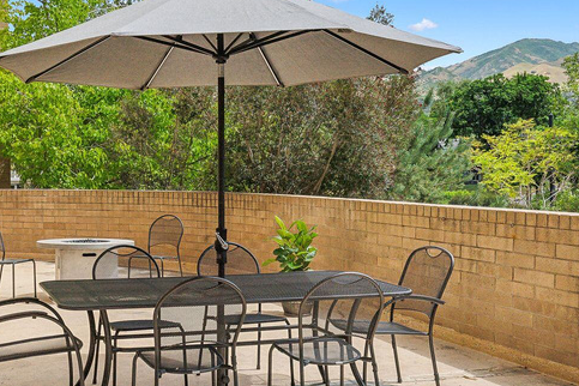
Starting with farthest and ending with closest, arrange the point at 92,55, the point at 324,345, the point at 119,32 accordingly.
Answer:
the point at 92,55
the point at 324,345
the point at 119,32

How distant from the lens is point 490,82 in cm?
7809

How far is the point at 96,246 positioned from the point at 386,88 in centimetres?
606

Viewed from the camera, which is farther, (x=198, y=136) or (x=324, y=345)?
(x=198, y=136)

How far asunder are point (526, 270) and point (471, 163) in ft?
42.3

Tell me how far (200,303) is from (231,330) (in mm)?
429

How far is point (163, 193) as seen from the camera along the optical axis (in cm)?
1137

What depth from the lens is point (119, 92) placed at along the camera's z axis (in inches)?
541

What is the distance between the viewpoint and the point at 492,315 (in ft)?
20.8

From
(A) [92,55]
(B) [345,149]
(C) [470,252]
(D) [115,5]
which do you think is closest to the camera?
(A) [92,55]

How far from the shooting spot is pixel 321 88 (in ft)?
39.3

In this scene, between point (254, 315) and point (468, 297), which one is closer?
point (254, 315)

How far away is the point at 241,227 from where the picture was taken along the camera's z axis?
33.1 ft

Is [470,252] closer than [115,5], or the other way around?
[470,252]

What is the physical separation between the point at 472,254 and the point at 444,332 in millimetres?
759

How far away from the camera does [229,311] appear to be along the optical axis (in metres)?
5.46

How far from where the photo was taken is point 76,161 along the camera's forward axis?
13515 millimetres

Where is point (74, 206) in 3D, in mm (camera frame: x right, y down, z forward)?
(-3379, 215, 11991)

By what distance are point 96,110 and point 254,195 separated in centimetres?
496

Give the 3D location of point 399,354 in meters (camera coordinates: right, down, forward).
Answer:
(0.86, 1.28, 6.32)

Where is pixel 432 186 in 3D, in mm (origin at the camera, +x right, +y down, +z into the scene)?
(2659, -119, 15325)

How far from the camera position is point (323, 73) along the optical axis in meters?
5.96

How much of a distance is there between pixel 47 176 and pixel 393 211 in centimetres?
813
